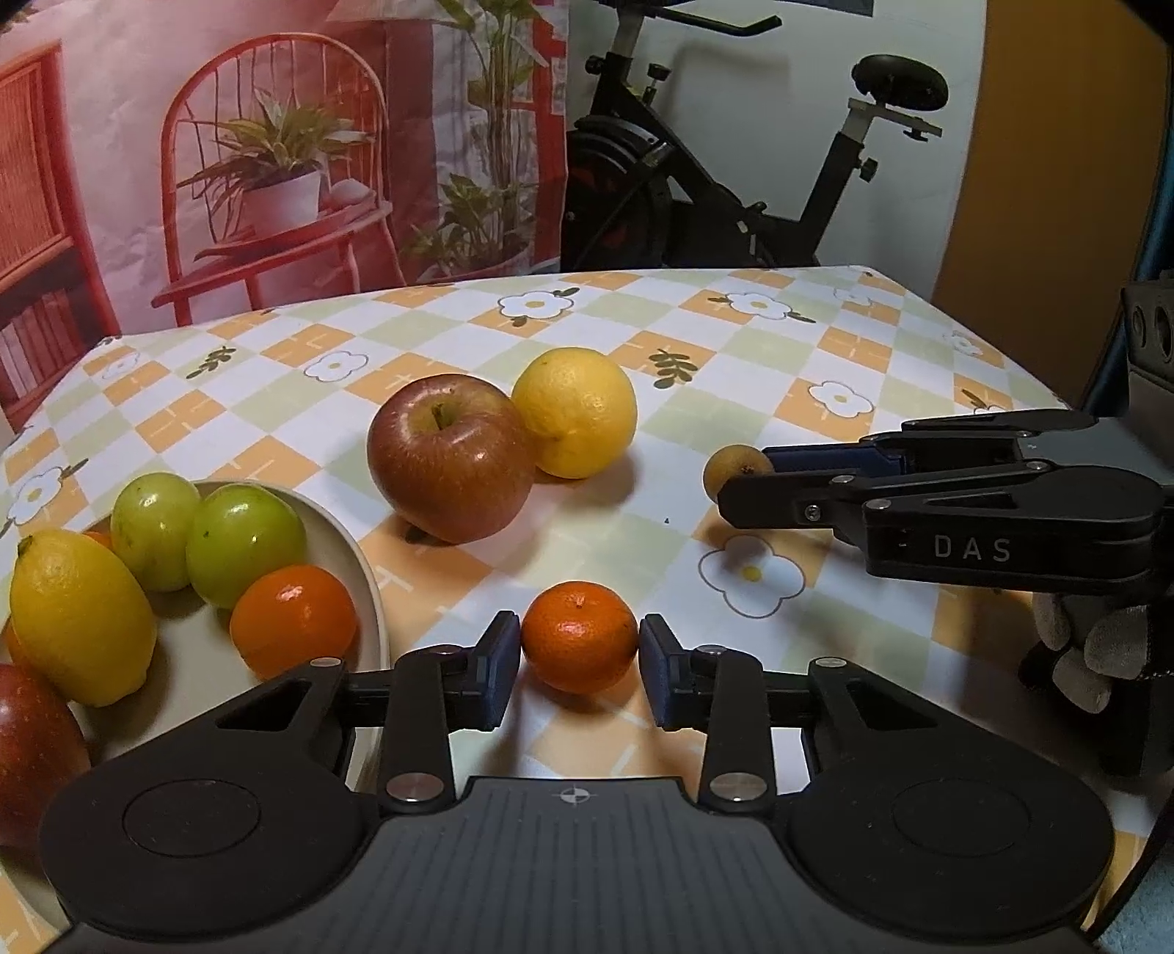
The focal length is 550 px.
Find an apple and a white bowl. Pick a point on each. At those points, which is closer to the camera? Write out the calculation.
Apple: pixel (450, 452), depth ≈ 18.4 cm
White bowl: pixel (197, 671), depth ≈ 15.8 cm
Compare the depths: 15.8 < 18.4
Closer: white bowl
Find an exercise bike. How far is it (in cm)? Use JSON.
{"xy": [621, 220], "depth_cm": 124.5}
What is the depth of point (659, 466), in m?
0.256
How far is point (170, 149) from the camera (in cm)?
47.3
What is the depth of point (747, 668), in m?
0.095
